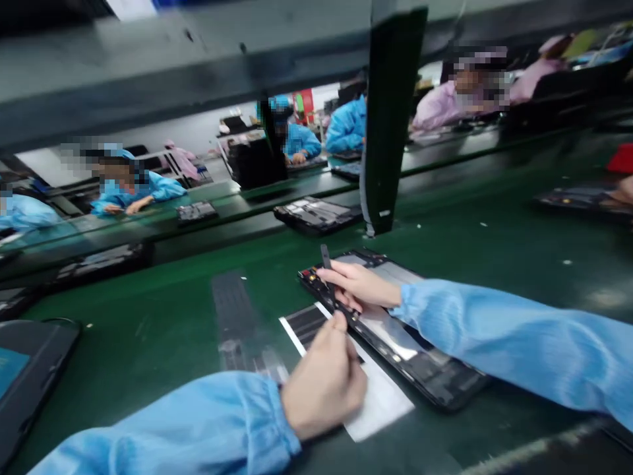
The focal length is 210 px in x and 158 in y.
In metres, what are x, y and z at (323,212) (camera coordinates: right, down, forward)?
(0.014, -0.095, 0.608)

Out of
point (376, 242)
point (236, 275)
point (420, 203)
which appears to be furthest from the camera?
point (420, 203)

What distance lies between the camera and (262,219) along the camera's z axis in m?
0.68

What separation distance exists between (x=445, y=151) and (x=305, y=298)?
7.271ft

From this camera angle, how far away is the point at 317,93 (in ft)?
15.33

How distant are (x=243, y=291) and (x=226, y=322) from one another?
75mm

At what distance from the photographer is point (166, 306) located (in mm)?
338

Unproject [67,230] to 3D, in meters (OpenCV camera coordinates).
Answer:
(-1.688, -0.069, 1.068)

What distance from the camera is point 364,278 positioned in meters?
0.29

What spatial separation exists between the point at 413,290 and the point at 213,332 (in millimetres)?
292

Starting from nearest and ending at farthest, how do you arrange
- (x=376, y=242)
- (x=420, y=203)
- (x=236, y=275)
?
(x=236, y=275) < (x=376, y=242) < (x=420, y=203)

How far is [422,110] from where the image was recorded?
1763 mm

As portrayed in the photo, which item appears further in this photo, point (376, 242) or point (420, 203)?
point (420, 203)

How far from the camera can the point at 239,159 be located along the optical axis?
89.3cm

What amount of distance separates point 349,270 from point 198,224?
0.61 meters

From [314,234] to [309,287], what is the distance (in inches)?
8.52

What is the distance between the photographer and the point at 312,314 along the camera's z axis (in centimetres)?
31.8

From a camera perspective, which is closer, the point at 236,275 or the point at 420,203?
the point at 236,275

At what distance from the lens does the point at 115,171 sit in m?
1.04

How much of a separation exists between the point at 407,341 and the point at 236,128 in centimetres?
378.6

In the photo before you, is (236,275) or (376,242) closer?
(236,275)

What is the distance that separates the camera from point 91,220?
4.398 feet

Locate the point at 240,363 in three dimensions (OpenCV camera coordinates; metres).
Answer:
(-0.099, 0.220, 0.253)
